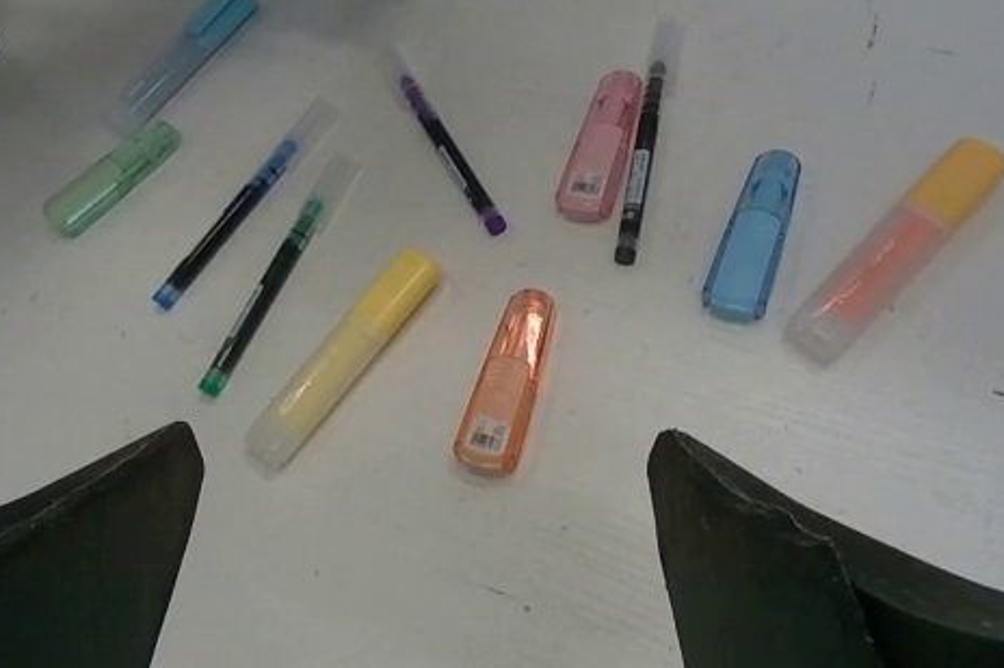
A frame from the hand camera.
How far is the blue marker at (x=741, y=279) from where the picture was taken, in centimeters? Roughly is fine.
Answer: 36
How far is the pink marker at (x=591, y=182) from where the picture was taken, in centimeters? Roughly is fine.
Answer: 39
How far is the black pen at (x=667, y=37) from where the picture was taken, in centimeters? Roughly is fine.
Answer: 43
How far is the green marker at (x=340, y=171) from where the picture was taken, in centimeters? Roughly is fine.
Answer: 45
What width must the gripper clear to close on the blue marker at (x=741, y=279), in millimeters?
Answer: 24
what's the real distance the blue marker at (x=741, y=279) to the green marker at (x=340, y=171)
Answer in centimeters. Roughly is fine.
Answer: 21
